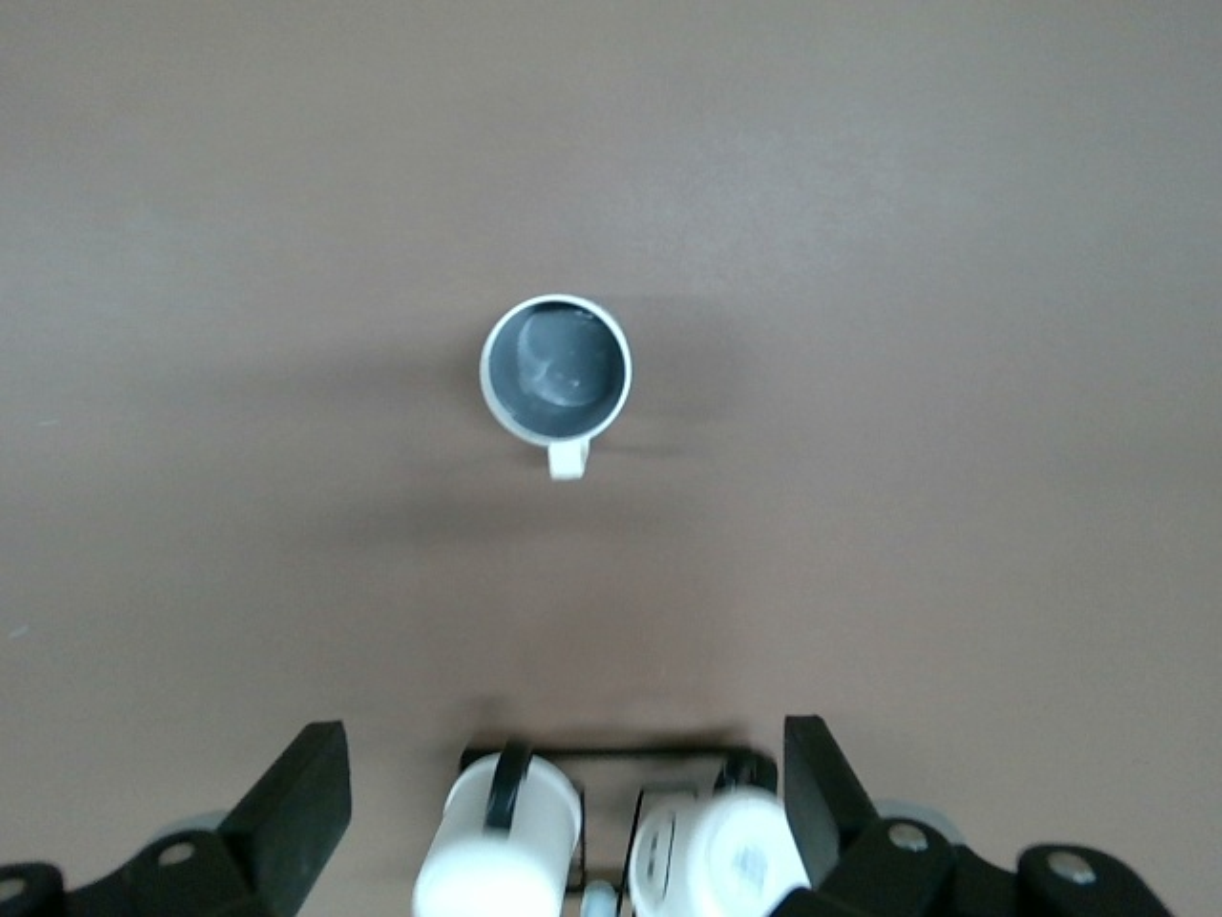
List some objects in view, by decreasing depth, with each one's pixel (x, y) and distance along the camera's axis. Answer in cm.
- black wire rack: [739, 765]; 50.2 cm
- white mug: [556, 369]; 49.6 cm
- white mug: [505, 843]; 43.1 cm
- white mug: [734, 853]; 43.0 cm

